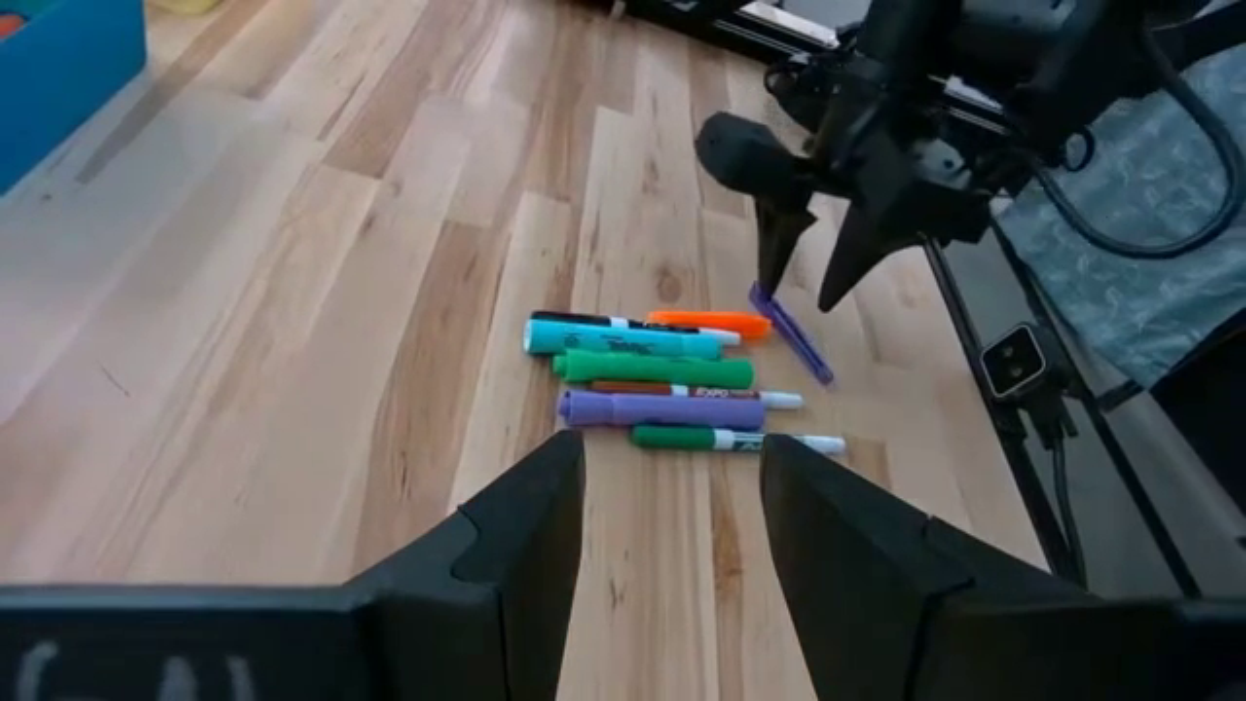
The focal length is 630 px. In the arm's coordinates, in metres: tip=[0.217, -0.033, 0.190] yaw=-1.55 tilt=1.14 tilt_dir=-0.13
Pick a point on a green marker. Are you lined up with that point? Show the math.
Green marker: pixel (581, 367)
Where the gripper would land, going straight down: below the picture
Offset right in the picture: about 0.018 m
Offset up in the picture: about 0.177 m
Picture right, in the arm's axes = (cos(yaw), sin(yaw)) = (cos(-1.55), sin(-1.55)) = (0.021, -1.000)
Picture up, in the arm's axes = (-sin(yaw), cos(yaw)) = (1.000, 0.021)
Move = offset right * picture right + offset up * picture up = 0.018 * (0.021, -1.000) + 0.177 * (1.000, 0.021) = (0.177, -0.014) m
Goal = tip + move = (0.217, -0.033) + (0.177, -0.014) = (0.394, -0.047) m
Distance to move = sqrt(0.177^2 + (-0.014)^2) = 0.178 m
Lined up (within 0.02 m)? 0.178 >= 0.02, so no
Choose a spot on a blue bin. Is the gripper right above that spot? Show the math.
Blue bin: pixel (74, 55)
Where the gripper would land, going straight down: below the picture
Offset right in the picture: about -0.280 m
Offset up in the picture: about 0.289 m
Picture right, in the arm's axes = (cos(yaw), sin(yaw)) = (cos(-1.55), sin(-1.55)) = (0.021, -1.000)
Picture up, in the arm's axes = (-sin(yaw), cos(yaw)) = (1.000, 0.021)
Move = offset right * picture right + offset up * picture up = -0.280 * (0.021, -1.000) + 0.289 * (1.000, 0.021) = (0.283, 0.286) m
Goal = tip + move = (0.217, -0.033) + (0.283, 0.286) = (0.500, 0.253) m
Distance to move = sqrt(0.283^2 + 0.286^2) = 0.402 m
Lined up (within 0.02 m)? 0.402 >= 0.02, so no
